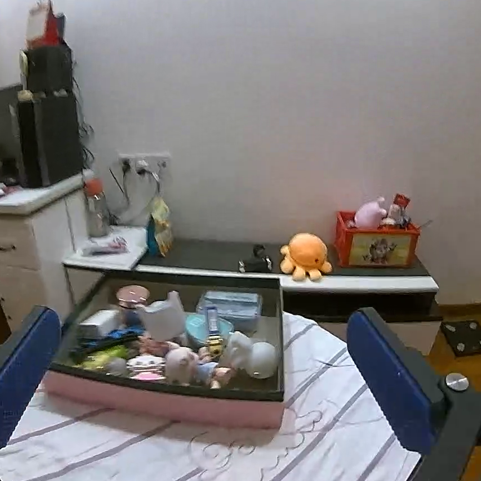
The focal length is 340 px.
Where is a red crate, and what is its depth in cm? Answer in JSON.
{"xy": [357, 247], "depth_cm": 119.3}
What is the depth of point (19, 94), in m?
1.17
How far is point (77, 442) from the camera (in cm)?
27.9
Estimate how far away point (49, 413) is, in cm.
31.1
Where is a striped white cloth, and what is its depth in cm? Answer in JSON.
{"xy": [101, 480], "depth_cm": 23.8}
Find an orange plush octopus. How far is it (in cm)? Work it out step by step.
Location: (305, 252)
Edge pixels: (284, 257), (326, 257)
Apparent size = 326 − 284 = 42 px
Actual size ≈ 15.1 cm
Distance = focal length × actual size / apparent size = 340 × 15.1 / 42 = 122.2 cm
